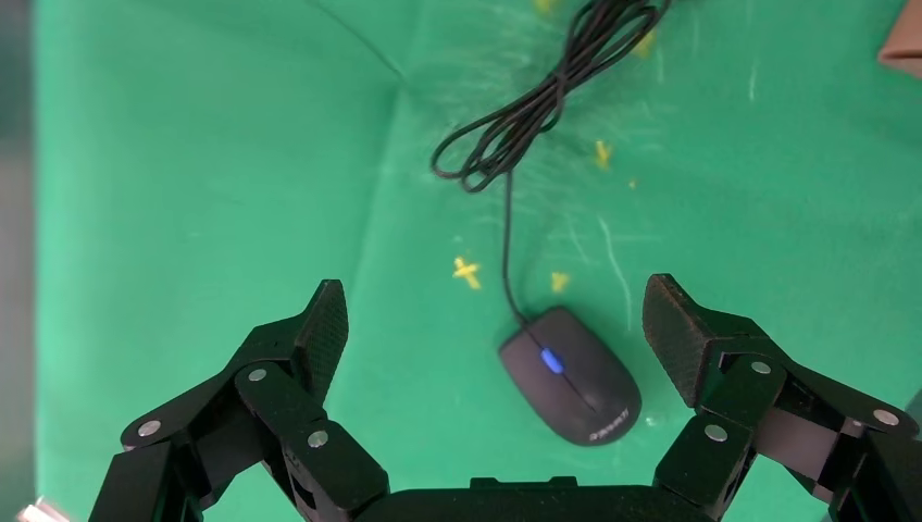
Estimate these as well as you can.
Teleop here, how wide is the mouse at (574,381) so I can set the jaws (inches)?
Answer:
About 2.4 inches.
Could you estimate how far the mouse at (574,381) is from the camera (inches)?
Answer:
About 11.6 inches.
